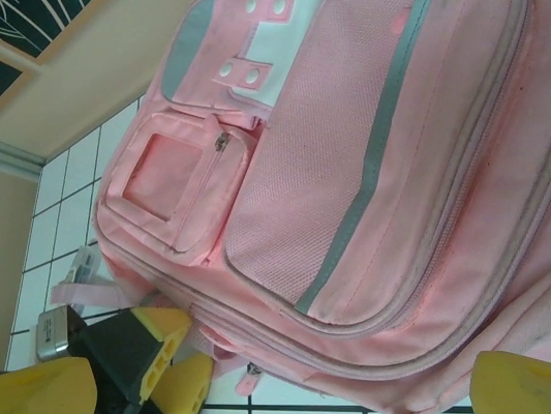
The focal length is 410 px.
Q: Can you estimate how far pixel (188, 131) is from pixel (501, 312)?
A. 27.4 cm
B. 52.0 cm
A: A
Q: Can you estimate how far pixel (380, 303) is from pixel (262, 241)?
A. 3.2 cm
B. 4.6 cm
C. 6.5 cm
D. 9.4 cm
A: D
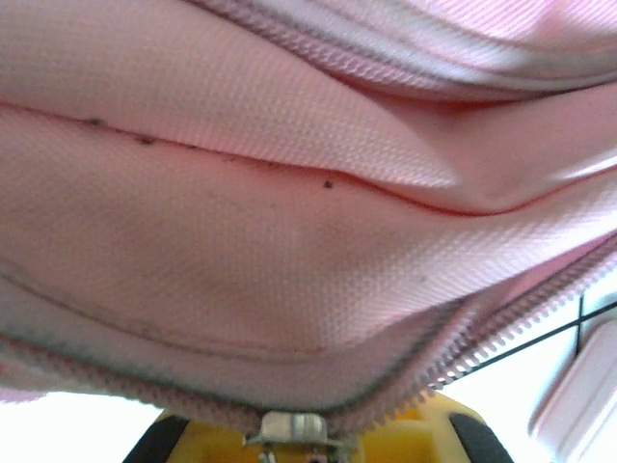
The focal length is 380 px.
Q: Can you estimate how far pixel (368, 374) is from pixel (531, 373)?
A. 25.4 cm
B. 17.6 cm
C. 36.7 cm
D. 12.2 cm
A: B
Q: Can you estimate how far pixel (173, 422) is from pixel (590, 413)?
A. 87.7 cm
B. 56.1 cm
C. 35.8 cm
D. 22.9 cm
A: D
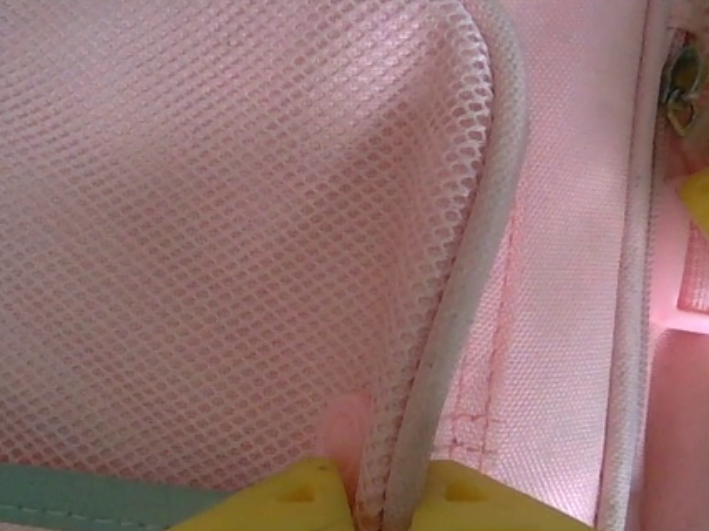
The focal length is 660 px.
Q: Can you estimate how far pixel (344, 261) is from pixel (128, 503)?
A. 2.9 cm
B. 5.1 cm
A: B
Q: Can you estimate how far pixel (342, 380) is from pixel (138, 133)?
A. 3.7 cm
B. 2.6 cm
C. 5.2 cm
A: C
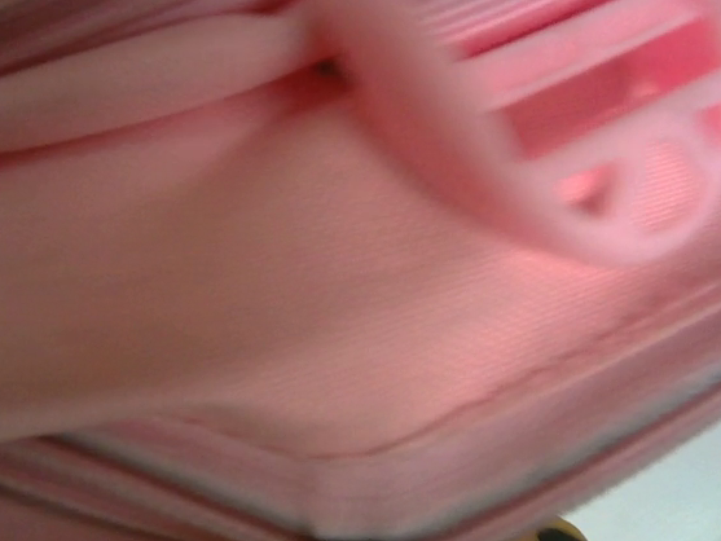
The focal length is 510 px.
Q: Can you estimate how far pixel (719, 488) is from pixel (614, 498)?
A. 6.4 cm
B. 4.5 cm
A: B
Q: Can you estimate how far pixel (620, 537) is from pixel (633, 513)? Use cm.
A: 0.9 cm
